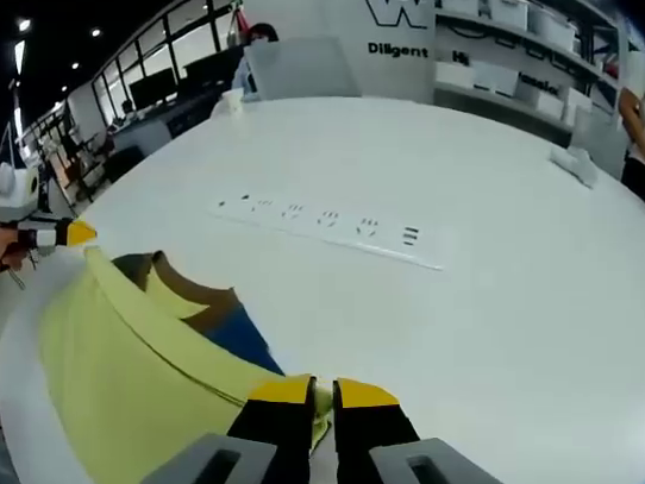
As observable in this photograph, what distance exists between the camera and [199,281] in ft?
0.70

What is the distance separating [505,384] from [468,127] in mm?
546

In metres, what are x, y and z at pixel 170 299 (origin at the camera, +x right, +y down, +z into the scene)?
(-0.139, 0.050, 0.196)

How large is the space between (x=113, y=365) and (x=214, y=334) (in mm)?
115

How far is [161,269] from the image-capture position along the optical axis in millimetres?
225

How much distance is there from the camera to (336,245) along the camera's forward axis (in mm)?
229

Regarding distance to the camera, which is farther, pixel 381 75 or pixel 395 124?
pixel 381 75

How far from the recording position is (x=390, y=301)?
7.13 inches

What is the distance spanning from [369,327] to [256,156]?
1.133 feet

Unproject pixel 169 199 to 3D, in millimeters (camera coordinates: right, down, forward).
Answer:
(-240, -72, 342)

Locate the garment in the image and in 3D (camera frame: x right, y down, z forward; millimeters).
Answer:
[126,369], at (-166, 104, 144)

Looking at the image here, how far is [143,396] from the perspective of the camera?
0.418ft

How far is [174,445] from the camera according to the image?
103 millimetres

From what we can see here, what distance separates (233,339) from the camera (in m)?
0.16

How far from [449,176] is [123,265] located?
0.44m

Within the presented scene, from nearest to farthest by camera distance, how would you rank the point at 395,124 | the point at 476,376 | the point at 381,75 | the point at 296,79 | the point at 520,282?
the point at 476,376
the point at 520,282
the point at 395,124
the point at 296,79
the point at 381,75

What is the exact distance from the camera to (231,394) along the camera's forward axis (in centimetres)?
12.9

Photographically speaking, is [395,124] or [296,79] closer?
[395,124]
